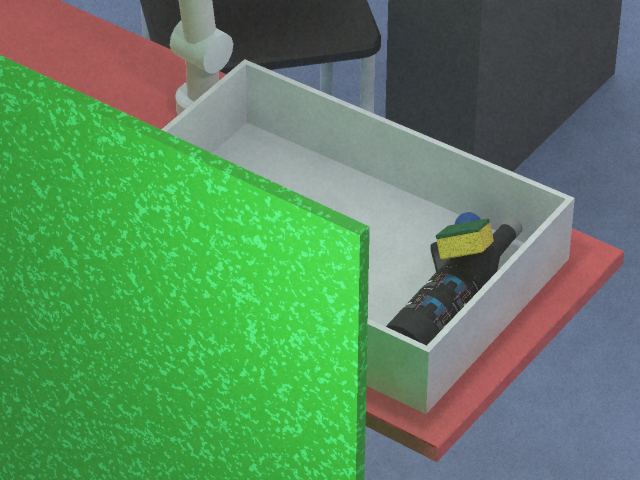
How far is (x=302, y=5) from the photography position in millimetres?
4785

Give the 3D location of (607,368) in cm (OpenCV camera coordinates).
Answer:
(55.6, 24.8, 466.8)

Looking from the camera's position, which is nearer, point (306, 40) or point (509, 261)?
point (509, 261)

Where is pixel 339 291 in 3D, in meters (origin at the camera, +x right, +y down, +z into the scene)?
(0.024, 0.062, 2.928)

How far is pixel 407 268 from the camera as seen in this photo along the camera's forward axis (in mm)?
3618

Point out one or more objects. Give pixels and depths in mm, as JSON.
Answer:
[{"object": "sponge", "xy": [464, 239], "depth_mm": 3443}]

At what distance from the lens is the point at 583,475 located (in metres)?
4.454

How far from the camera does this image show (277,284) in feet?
9.824

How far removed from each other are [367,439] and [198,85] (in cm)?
96.0

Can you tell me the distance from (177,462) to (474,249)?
0.519 metres

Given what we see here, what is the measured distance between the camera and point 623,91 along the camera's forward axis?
533.1 centimetres

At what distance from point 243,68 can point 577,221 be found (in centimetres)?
137.9

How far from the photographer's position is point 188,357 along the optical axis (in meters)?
3.197

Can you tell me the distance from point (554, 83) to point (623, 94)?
271 mm

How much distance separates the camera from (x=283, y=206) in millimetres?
2903

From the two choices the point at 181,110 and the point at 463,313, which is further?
the point at 181,110

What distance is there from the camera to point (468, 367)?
3.460m

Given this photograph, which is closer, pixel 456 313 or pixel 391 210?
pixel 456 313
